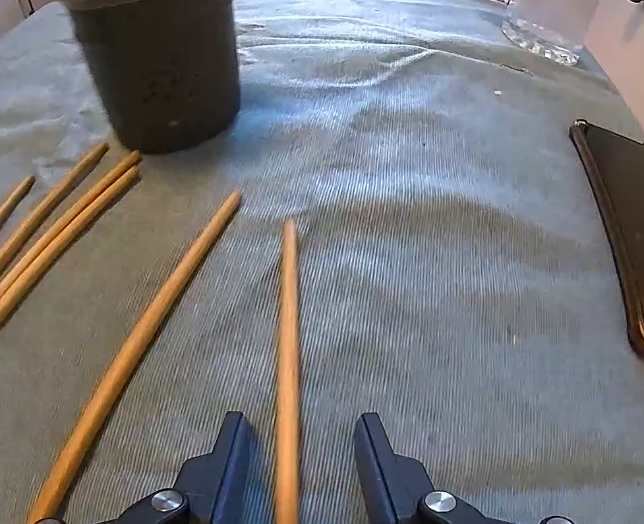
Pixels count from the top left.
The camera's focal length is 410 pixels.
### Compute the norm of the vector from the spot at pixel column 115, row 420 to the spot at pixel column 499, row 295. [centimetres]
Taking depth into account, the spot at pixel column 115, row 420 and the spot at pixel column 499, row 295 are 15.3 cm apart.

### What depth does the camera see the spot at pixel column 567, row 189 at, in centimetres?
Relative to the camera, the spot at pixel column 567, row 189 sits at a depth of 19.0 cm.

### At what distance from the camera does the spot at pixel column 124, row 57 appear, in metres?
The camera is separated from the spot at pixel column 124, row 57 by 0.141 m.

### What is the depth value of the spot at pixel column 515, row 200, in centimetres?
Measured from the camera, the spot at pixel column 515, row 200 is 18.1 cm away.

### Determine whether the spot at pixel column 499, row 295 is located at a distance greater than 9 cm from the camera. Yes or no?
yes

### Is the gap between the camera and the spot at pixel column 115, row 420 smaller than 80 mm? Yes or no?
no

